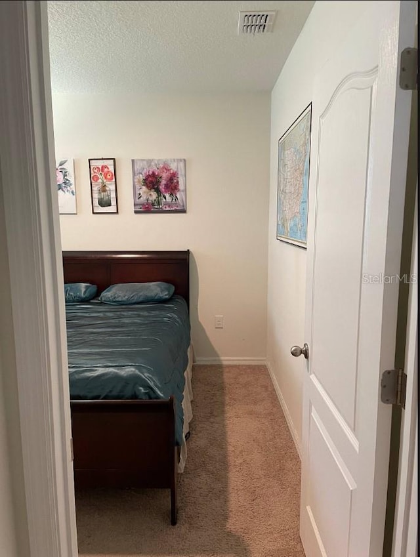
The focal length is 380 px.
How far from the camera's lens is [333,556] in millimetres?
1228

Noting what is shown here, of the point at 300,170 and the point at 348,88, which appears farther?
the point at 300,170

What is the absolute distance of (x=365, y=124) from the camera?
91cm

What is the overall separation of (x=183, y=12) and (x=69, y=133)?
3.09 meters

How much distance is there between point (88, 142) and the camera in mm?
3471

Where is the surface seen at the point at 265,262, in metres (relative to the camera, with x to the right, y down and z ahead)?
(0.53, -0.16, 3.64)

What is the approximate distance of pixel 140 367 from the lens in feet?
6.25

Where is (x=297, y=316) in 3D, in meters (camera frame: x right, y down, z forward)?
(0.55, 0.24, 2.41)

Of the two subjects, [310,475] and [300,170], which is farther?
[300,170]

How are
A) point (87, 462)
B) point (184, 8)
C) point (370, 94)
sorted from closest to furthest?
point (184, 8) < point (370, 94) < point (87, 462)

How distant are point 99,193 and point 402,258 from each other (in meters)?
3.19

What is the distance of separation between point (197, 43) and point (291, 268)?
64.3 inches

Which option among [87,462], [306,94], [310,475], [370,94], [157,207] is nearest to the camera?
[370,94]

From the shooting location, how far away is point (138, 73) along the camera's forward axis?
72.2 inches

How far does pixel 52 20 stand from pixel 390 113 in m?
0.76

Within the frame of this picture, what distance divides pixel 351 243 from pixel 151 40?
0.73m

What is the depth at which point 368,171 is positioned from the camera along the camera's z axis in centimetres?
90

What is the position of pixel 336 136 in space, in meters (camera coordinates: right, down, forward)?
(0.36, -0.41, 1.10)

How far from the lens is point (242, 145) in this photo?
3.49 metres

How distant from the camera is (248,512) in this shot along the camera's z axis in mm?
1855

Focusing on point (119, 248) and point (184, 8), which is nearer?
point (184, 8)

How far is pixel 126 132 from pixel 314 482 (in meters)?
3.13

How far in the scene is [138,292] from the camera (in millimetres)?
3305
